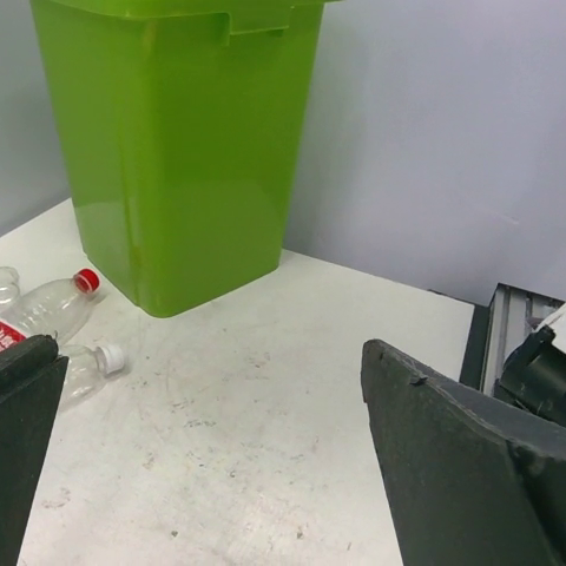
Which half of the photo, left or right, would you crop off to get rid of the part of the lime-green bin at x=178, y=76?
Left.
Suppose you trimmed away the right half of the picture. Would most of the lime-green bin at x=178, y=76 remain?
Yes.
